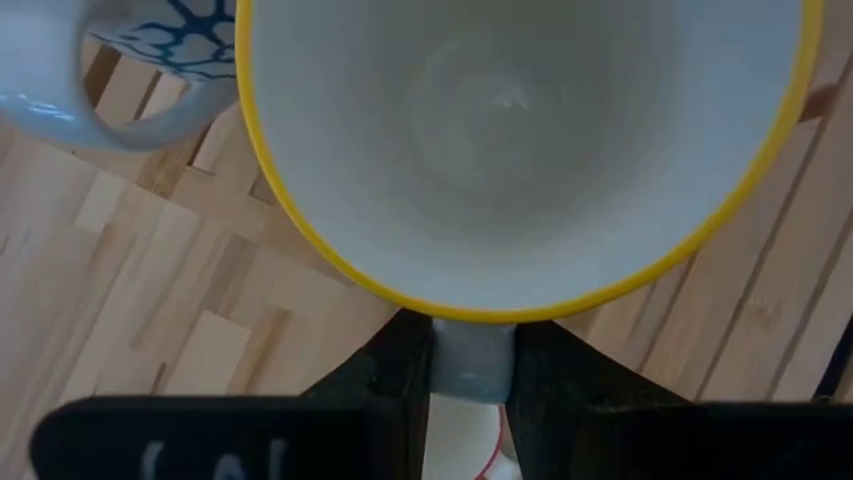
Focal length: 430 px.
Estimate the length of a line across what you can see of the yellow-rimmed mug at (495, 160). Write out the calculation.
Physical size: about 8.1 cm
Edges: (261, 160), (771, 160)
Size in the image = 771 - 261 = 510 px
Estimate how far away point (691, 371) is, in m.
0.17
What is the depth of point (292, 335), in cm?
33.0
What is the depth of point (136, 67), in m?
0.17
